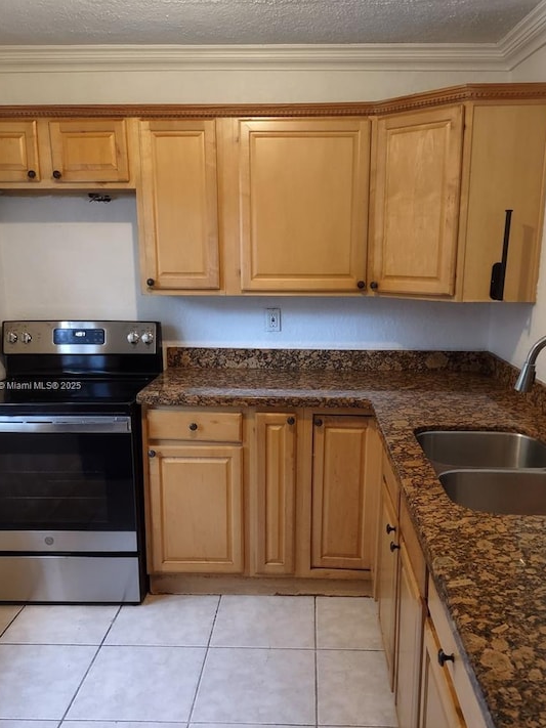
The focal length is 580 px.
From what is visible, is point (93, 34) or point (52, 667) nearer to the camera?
point (52, 667)

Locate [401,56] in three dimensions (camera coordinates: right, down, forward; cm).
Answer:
(56, -135, 261)

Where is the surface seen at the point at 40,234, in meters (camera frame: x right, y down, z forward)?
(-1.14, -0.63, 2.87)

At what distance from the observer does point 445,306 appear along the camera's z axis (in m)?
2.82

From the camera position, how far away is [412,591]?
1.46 m

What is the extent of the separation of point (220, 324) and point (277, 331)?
11.1 inches

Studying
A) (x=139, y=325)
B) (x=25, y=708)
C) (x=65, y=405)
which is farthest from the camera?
(x=139, y=325)

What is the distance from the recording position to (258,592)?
2571mm

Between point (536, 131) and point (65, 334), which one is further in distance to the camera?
point (65, 334)

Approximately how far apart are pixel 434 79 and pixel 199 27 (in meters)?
1.06

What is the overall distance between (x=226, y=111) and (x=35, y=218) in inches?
43.4

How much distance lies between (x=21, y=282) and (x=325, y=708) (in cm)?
234

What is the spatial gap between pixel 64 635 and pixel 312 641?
100 cm

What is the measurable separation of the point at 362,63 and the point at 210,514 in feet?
6.91

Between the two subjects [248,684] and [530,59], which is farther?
[530,59]

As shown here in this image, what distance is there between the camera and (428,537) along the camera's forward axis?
1181mm

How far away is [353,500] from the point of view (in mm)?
2441

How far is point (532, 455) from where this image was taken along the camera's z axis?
1.87m

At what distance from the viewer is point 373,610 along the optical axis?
244 centimetres

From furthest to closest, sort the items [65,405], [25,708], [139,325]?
[139,325] → [65,405] → [25,708]

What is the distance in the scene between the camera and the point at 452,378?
272 centimetres

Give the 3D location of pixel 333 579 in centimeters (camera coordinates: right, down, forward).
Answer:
(27, 95, 252)

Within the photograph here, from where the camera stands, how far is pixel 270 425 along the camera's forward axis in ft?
7.87
